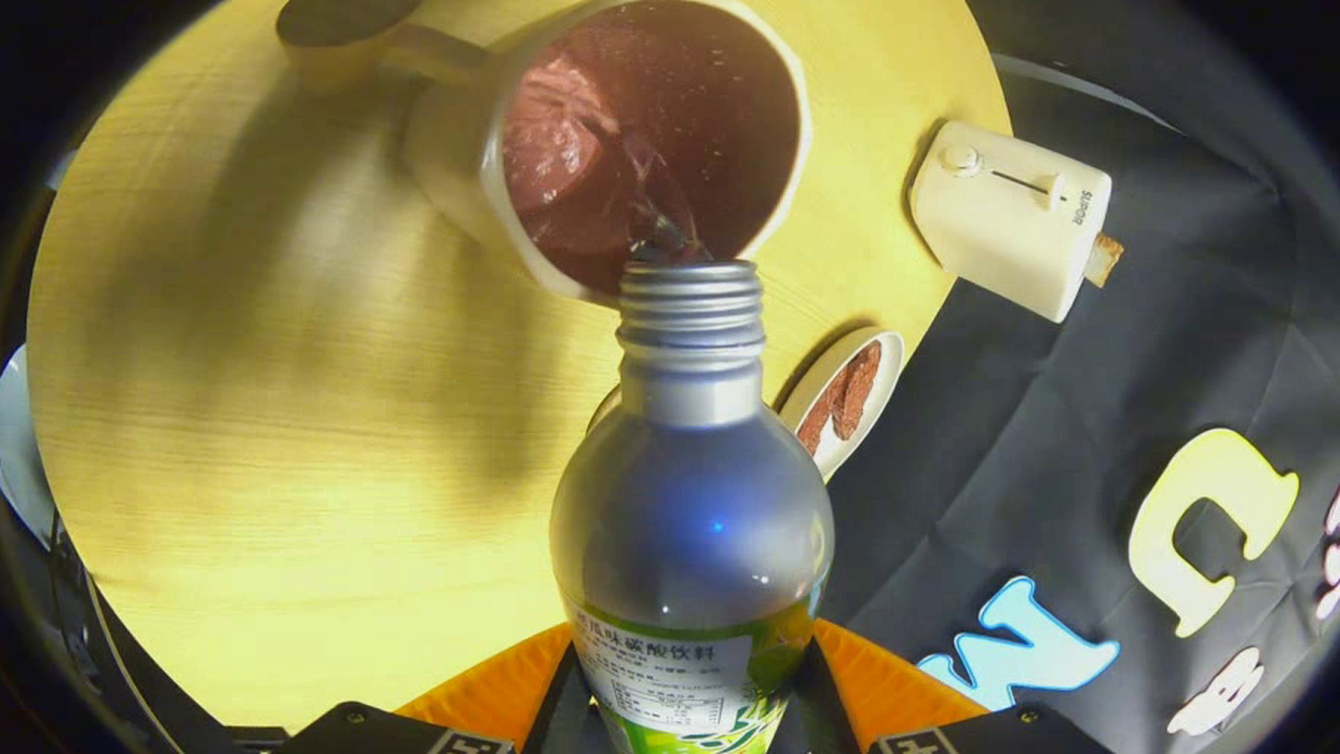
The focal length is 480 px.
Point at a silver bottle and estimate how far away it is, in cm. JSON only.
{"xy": [690, 515], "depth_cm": 8.0}
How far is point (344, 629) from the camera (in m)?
0.242
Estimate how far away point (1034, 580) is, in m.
0.553
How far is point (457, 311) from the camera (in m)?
0.192
